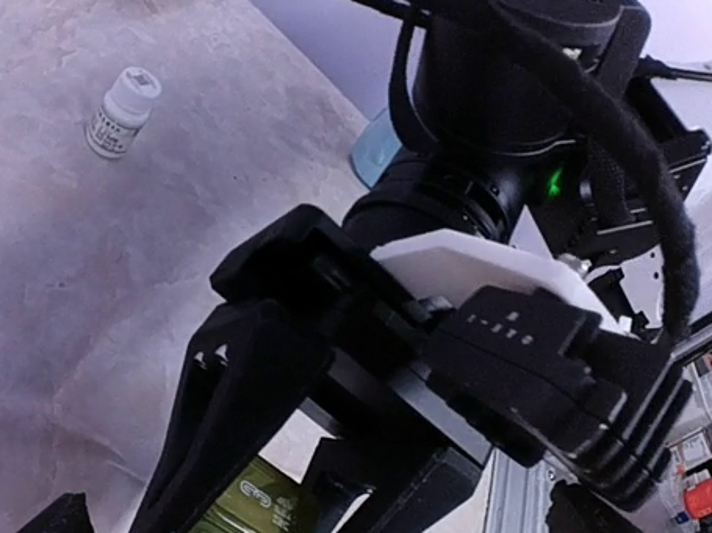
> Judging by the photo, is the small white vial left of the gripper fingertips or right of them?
left
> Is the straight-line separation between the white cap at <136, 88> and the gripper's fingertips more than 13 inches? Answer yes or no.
no
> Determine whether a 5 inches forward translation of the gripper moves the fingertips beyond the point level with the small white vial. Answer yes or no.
no
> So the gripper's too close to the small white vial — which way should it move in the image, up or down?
down
